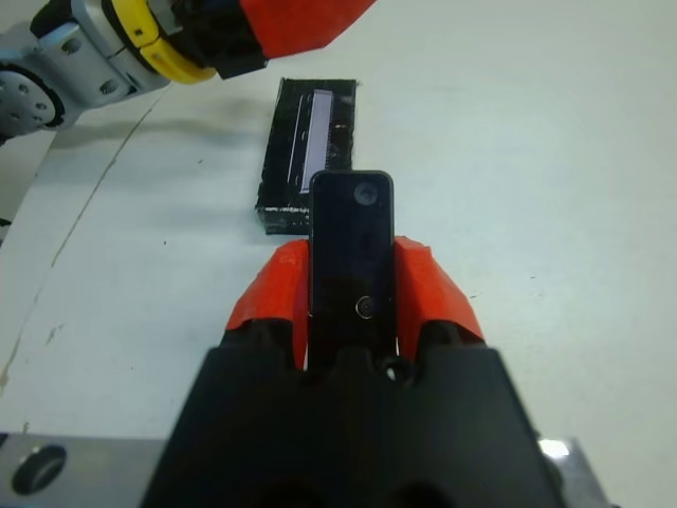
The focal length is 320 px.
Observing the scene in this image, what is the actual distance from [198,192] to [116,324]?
9.4 cm

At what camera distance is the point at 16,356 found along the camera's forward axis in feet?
0.54

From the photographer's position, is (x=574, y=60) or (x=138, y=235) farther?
(x=574, y=60)

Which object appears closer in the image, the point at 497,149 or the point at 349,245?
the point at 349,245

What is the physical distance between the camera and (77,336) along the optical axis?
0.17 m

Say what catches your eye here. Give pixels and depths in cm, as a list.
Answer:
- glossy black lid (351, 243): 11.3 cm

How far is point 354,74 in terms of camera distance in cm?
25.3

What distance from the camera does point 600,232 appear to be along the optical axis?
0.19 meters

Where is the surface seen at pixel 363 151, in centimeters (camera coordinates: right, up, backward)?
(1.0, 8.4, -21.8)

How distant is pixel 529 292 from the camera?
173 millimetres

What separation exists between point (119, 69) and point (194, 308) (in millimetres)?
139

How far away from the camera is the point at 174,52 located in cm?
15.7

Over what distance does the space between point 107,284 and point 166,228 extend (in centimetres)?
4.6

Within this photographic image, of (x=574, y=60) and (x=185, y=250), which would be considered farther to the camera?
(x=574, y=60)

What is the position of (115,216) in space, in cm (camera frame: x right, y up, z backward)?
(-14.9, 3.7, -20.1)

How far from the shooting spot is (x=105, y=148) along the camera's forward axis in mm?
229

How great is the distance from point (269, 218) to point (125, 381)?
0.11 meters

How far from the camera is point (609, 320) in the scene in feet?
0.54
